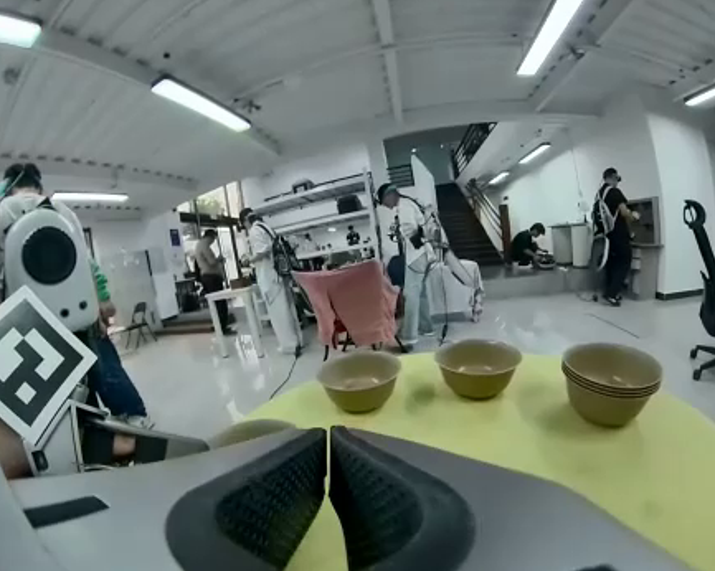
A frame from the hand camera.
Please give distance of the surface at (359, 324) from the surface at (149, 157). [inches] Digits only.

154.3

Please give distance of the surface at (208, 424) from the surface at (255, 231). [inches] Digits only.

72.6

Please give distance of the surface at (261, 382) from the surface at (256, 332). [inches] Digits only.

29.1

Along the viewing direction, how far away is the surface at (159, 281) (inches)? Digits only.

183.6

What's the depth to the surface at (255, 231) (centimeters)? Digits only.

242.6

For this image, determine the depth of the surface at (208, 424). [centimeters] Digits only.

144.3

